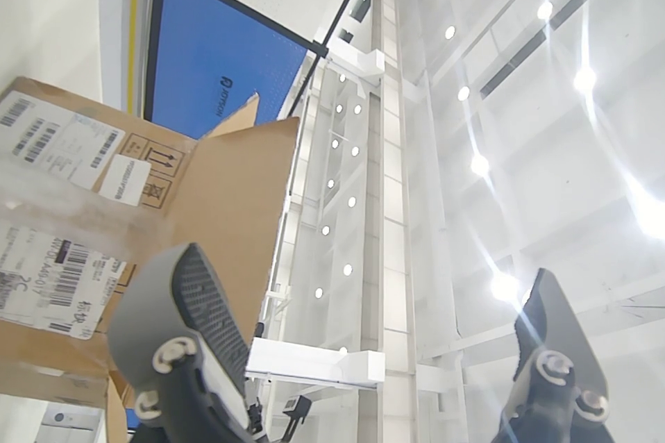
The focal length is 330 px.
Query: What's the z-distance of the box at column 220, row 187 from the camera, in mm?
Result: 282mm.
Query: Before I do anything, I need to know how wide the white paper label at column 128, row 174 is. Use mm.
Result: 31mm.
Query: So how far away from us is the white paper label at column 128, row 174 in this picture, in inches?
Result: 11.0in.
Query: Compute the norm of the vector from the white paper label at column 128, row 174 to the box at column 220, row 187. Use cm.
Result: 8.2cm.
